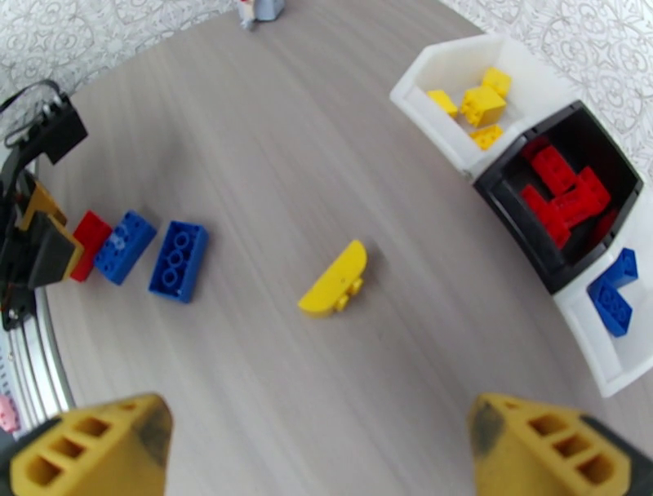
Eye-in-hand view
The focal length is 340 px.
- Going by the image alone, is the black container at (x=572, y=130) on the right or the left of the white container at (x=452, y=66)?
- Right
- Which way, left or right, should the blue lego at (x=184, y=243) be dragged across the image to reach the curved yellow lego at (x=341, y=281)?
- Right
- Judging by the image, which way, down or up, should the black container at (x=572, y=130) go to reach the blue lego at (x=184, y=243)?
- Down
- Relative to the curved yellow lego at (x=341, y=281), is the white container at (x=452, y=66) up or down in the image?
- Up
